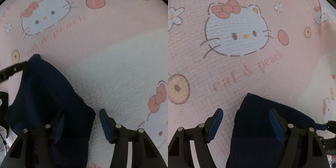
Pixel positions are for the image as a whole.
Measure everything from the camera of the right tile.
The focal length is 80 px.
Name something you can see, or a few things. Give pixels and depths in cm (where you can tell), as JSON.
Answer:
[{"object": "navy knit garment", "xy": [259, 126]}, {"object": "pink-and-white bed sheet", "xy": [195, 58], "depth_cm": 11.6}]

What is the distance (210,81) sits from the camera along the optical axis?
0.451 ft

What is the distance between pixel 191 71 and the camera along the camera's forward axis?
11.8 centimetres

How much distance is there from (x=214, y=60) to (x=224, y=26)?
79 mm

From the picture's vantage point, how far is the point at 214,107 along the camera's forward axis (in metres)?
0.136

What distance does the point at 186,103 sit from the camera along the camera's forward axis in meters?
0.115

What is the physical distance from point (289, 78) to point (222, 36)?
198 millimetres

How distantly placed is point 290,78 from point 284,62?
2.06 inches

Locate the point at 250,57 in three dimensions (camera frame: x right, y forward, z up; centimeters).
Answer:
(-0.2, 17.6, 6.2)

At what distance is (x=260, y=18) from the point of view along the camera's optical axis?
16.3cm

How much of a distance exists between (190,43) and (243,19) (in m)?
0.129

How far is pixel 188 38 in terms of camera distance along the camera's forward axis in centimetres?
9.4

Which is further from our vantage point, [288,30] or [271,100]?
[288,30]

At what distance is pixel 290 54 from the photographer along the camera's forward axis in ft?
0.766

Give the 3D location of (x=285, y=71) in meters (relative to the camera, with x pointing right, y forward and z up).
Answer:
(0.095, 0.208, 0.036)

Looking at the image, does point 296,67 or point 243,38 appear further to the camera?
point 296,67

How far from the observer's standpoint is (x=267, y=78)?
0.609 feet
